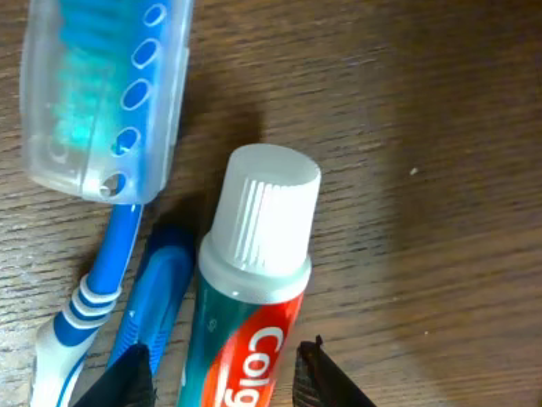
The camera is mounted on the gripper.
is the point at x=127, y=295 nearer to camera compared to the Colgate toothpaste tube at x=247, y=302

no

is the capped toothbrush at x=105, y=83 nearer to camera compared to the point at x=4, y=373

yes

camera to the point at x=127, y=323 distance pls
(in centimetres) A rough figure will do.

about 9 centimetres

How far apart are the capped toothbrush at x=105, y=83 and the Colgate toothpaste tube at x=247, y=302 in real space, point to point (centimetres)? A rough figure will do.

about 4 centimetres

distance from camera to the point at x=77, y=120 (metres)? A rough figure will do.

about 0.06 metres

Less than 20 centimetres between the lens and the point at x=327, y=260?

yes

